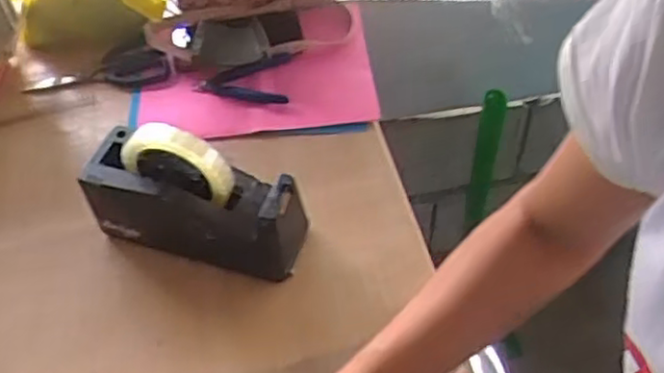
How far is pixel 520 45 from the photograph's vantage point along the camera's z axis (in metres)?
1.18

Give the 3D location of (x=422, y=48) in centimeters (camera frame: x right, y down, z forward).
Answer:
(15.3, -23.2, 115.6)

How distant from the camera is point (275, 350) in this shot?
0.63 meters

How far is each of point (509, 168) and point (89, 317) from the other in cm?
108.4

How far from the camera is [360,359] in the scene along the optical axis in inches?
18.28

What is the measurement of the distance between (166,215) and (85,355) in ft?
0.48

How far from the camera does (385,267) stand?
27.12 inches

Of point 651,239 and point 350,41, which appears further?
point 350,41

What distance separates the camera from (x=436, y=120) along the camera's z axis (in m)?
1.34

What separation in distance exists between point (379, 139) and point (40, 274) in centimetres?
39.3

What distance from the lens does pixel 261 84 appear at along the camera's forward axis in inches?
33.69

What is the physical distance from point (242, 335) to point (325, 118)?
30.1cm

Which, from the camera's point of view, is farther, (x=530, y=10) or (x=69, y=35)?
(x=530, y=10)

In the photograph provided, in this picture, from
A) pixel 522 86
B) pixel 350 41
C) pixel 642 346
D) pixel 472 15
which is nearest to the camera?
pixel 642 346

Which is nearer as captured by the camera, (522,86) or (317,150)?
(317,150)

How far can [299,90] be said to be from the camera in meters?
0.85

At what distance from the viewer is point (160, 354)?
63.0 centimetres

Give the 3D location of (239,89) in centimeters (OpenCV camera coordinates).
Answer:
(-11.3, -11.8, 83.8)

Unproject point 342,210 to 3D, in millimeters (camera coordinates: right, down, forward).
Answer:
(11, 25, 726)

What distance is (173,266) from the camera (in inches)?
27.19

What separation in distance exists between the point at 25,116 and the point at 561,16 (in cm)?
84.2

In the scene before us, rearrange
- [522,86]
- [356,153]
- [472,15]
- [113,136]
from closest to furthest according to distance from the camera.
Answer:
[113,136] < [356,153] < [472,15] < [522,86]

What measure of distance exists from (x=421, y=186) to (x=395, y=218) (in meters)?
0.79
